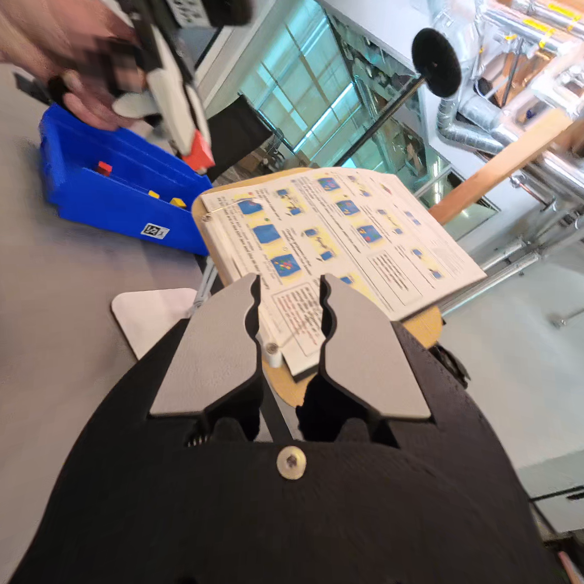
**Can you tell how far the grey table at (63, 300) is from the camera?**
It's roughly 11.8 inches from the lens.

**Find the distance between the blue box at (126, 218) and the camera.**
Roughly 16.2 inches from the viewpoint.

**Looking at this photo, would you say the red cube at (199, 156) is nearer to the camera than the point at (103, 354)?**
yes

**Straight-line distance, the red cube at (199, 156) to the point at (244, 408)?**
I get 8.5 inches.

**What is the depth value of the point at (356, 24)?**
Depth: 122.2 inches.

